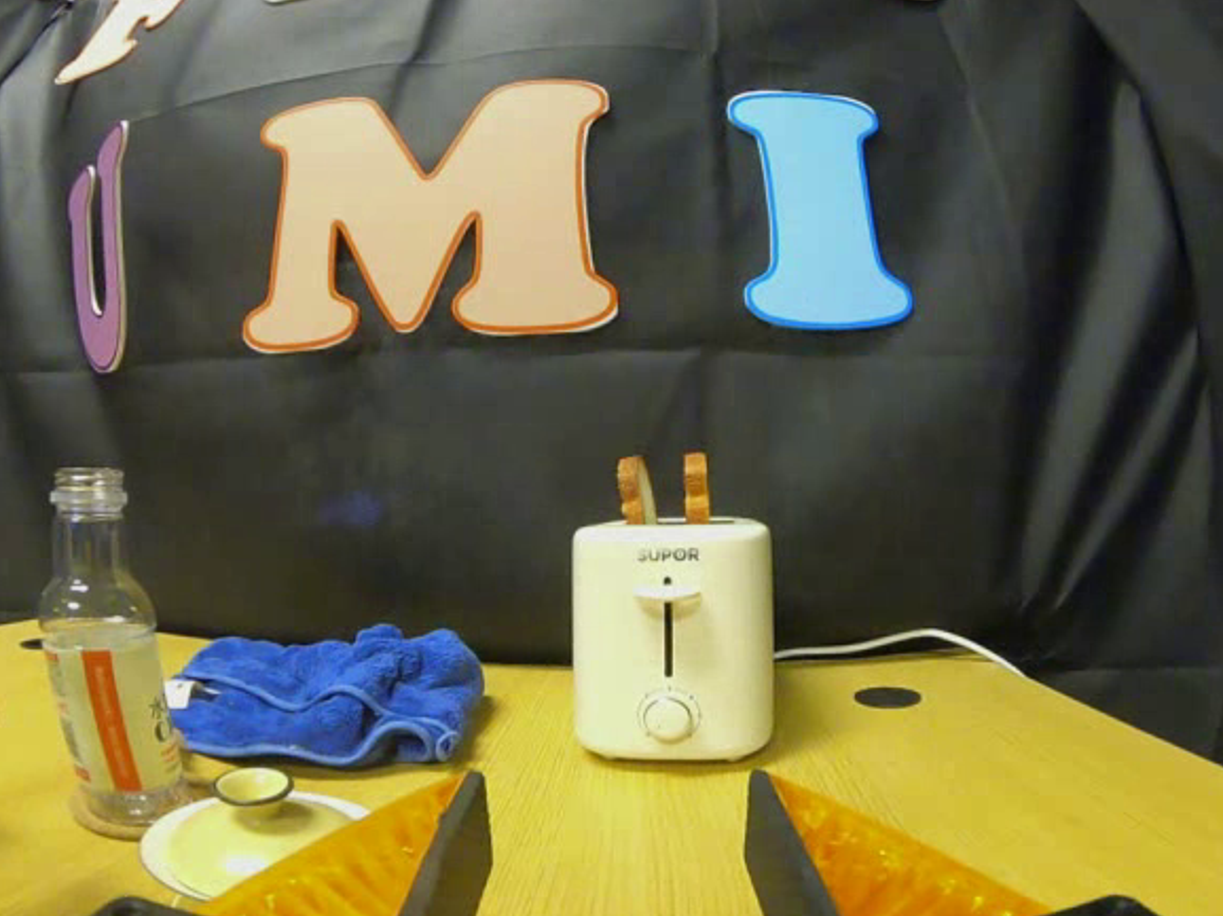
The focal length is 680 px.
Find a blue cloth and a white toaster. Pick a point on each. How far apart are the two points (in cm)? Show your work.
Blue cloth: pixel (337, 703), depth ≈ 40.2 cm
White toaster: pixel (676, 576), depth ≈ 41.3 cm
Gap across the image ≈ 24.3 cm
Depth gap = 41.3 - 40.2 = 1.1 cm
Total distance = √(gap across the image² + depth gap²) = √(24.3² + 1.1²) = 24.3 cm
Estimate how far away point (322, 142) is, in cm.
62.2
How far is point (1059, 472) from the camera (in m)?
0.61
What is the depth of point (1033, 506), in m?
0.63
